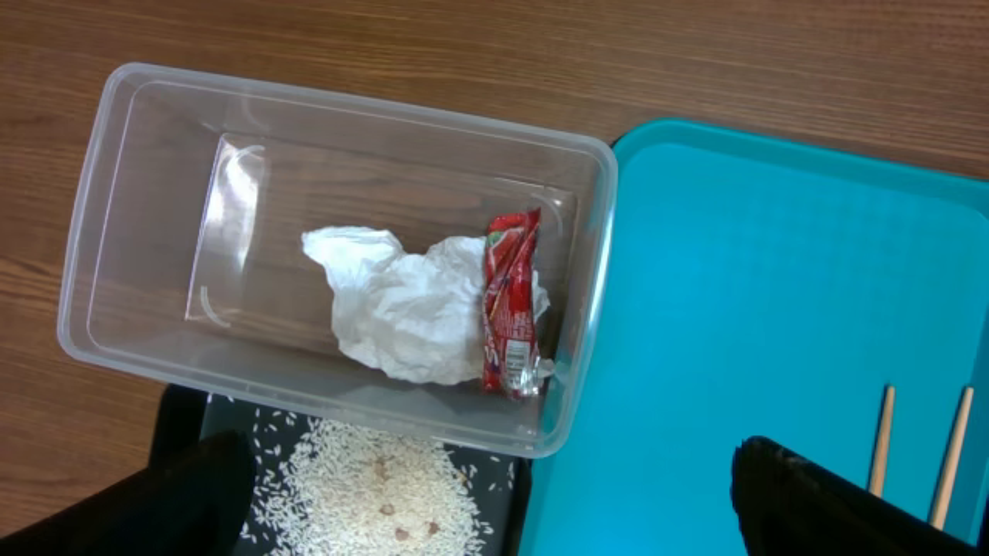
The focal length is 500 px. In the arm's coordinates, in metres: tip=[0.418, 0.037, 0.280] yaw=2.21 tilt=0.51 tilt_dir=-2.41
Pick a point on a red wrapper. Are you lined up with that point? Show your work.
Red wrapper: at (513, 379)
Spot straight below the gripper: (513, 345)
Gap right in the picture ≈ 0.000 m
Gap up in the picture ≈ -0.022 m
Picture right, in the arm's axes = (cos(yaw), sin(yaw)) = (cos(2.21), sin(2.21)) = (-0.597, 0.803)
Picture up, in the arm's axes = (-sin(yaw), cos(yaw)) = (-0.803, -0.597)
Move = gap right × picture right + gap up × picture up = 0.000 × (-0.597, 0.803) + (-0.022) × (-0.803, -0.597) = (0.018, 0.013) m
New position = tip + move = (0.418, 0.037) + (0.018, 0.013) = (0.436, 0.050) m
Length of the move = √(0.018² + 0.013²) = 0.022 m
Lined up (within 0.02 m)? 0.022 ≥ 0.02, so no
